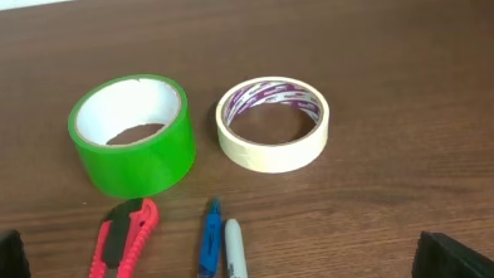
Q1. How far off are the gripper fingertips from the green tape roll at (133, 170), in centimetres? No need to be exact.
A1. about 20 centimeters

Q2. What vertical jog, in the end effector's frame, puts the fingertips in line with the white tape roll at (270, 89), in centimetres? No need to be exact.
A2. down by 7 centimeters

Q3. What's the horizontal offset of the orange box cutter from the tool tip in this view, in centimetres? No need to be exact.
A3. left by 6 centimeters

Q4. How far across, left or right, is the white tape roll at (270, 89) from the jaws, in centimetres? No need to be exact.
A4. right by 4 centimeters

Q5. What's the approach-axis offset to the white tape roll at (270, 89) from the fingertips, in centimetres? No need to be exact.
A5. about 27 centimeters

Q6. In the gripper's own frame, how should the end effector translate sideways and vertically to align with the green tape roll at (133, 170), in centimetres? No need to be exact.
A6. left by 6 centimeters, down by 9 centimeters

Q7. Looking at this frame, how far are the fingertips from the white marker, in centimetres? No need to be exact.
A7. about 17 centimeters

